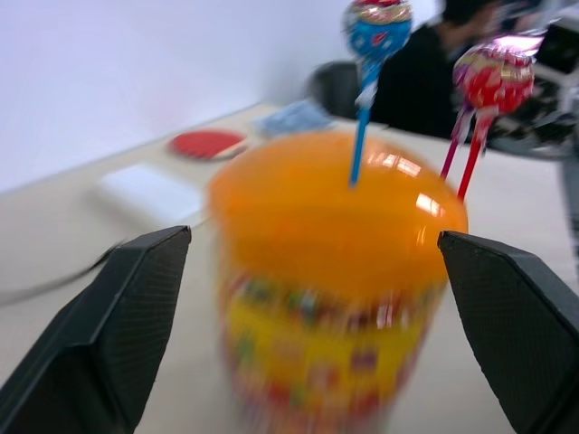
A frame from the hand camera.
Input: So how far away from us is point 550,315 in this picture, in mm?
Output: 61 millimetres
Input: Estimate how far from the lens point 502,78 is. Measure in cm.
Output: 16 centimetres
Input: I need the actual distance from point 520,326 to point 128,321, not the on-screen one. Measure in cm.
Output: 7 centimetres
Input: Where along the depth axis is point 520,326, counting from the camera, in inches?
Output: 3 inches
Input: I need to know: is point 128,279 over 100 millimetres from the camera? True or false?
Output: false
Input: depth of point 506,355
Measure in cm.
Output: 7 centimetres
